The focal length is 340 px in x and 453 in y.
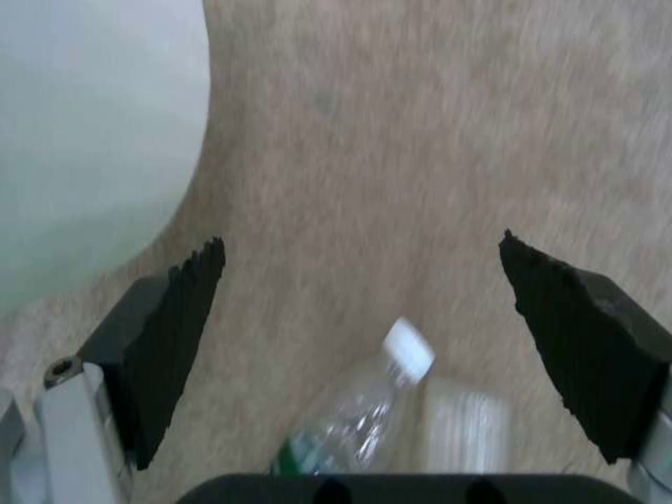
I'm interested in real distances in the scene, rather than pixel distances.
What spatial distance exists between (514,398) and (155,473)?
0.955ft

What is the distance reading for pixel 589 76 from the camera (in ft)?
0.869

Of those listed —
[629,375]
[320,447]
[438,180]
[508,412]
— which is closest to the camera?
[629,375]

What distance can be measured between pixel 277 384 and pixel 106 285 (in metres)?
0.179

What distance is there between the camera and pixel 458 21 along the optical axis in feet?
0.947

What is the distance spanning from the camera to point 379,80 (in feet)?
0.965

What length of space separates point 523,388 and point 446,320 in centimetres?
6.4

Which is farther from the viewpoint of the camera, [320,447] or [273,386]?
[273,386]

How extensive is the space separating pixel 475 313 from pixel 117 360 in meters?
0.241

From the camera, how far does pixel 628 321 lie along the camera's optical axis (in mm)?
82

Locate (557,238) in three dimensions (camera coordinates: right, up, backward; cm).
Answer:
(16.6, 0.8, -25.5)

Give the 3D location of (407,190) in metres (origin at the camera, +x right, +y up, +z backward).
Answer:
(0.057, 0.038, -0.278)

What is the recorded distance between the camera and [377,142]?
0.942 ft

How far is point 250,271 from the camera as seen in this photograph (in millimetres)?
292

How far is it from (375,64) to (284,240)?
0.140 metres

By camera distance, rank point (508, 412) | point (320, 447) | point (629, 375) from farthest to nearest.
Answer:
point (508, 412), point (320, 447), point (629, 375)

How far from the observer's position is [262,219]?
0.296 m

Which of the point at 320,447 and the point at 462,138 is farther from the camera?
the point at 462,138

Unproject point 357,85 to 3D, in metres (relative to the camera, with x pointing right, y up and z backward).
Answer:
(0.017, 0.109, -0.297)

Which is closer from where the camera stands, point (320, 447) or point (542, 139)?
point (320, 447)

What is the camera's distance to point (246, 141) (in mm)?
308

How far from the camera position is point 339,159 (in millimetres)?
291

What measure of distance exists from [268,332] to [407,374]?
11.8 centimetres
